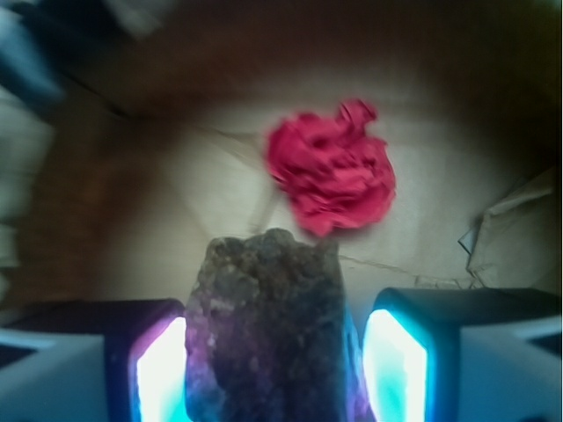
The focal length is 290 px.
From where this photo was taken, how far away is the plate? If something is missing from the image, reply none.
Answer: none
Check whether the camera can see a red ball.
Answer: yes
Give me the range from the camera to the point at (480,120).
Answer: about 146 millimetres
Estimate how far from the lens the point at (450,148) is.
Answer: about 148 millimetres
